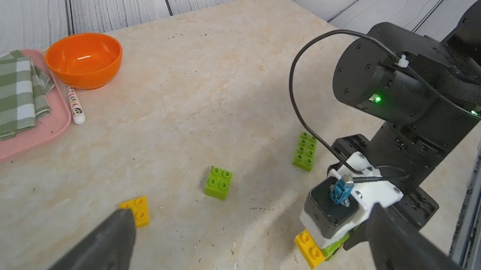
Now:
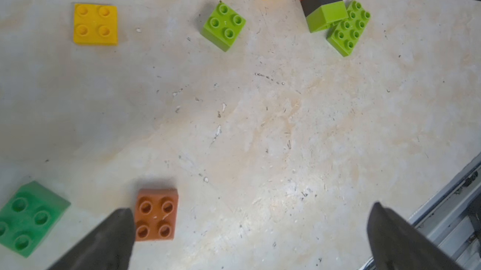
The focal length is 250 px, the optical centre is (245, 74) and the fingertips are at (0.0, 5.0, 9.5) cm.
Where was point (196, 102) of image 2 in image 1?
[212, 248]
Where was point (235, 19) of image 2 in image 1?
[225, 174]
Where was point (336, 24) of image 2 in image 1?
[295, 152]
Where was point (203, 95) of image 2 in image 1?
[216, 240]
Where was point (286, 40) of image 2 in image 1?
[265, 175]
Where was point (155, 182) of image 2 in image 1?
out of view
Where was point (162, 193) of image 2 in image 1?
out of view
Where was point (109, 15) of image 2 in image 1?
[142, 203]
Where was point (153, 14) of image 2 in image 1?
[169, 192]
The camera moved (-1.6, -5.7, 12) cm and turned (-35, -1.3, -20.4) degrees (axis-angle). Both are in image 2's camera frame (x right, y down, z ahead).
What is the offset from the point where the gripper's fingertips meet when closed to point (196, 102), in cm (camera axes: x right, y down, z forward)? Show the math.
Same point in image 1: (212, 248)
Lens distortion: small, but non-square pixels can throw off triangulation
Depth ≈ 23.5 cm
Right of the camera ≈ -4.7 cm
Down from the camera ≈ 2.5 cm
From the fingertips = (right, down, depth) − fingertips = (-4.7, 2.5, 23.5) − (0.0, 5.0, 9.5) = (-4.7, -2.5, 14.0) cm
Between the fingers? no
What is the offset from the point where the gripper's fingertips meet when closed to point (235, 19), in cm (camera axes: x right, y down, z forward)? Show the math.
Same point in image 1: (225, 174)
Lens distortion: small, but non-square pixels can throw off triangulation
Depth ≈ 24.1 cm
Right of the camera ≈ -1.0 cm
Down from the camera ≈ -5.0 cm
From the fingertips = (right, down, depth) − fingertips = (-1.0, -5.0, 24.1) − (0.0, 5.0, 9.5) = (-1.0, -10.0, 14.6) cm
Between the fingers? no
